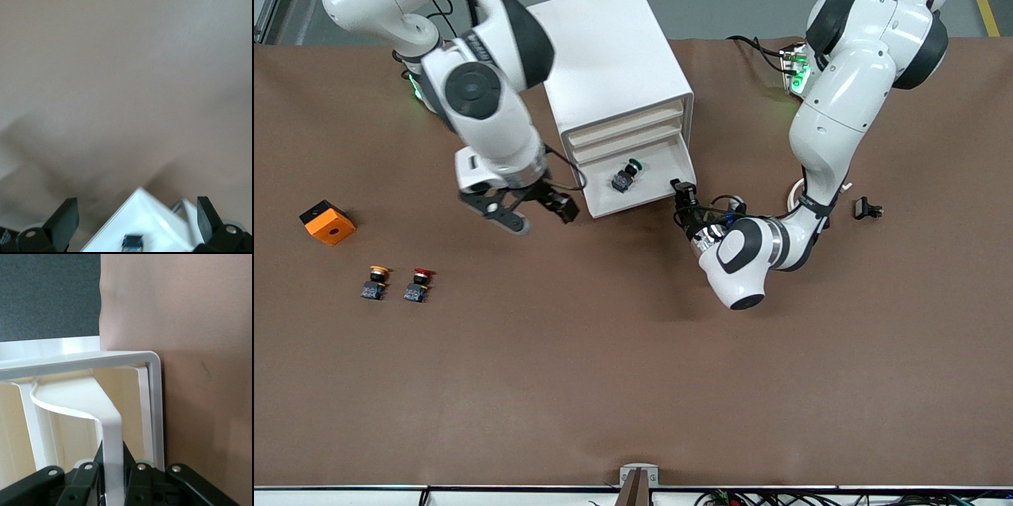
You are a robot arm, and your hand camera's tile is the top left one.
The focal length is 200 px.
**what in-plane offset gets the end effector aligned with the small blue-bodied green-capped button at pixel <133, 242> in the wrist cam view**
0.8 in left / 7.0 in down.

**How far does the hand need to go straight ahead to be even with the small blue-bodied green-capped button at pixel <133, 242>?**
7.6 in.

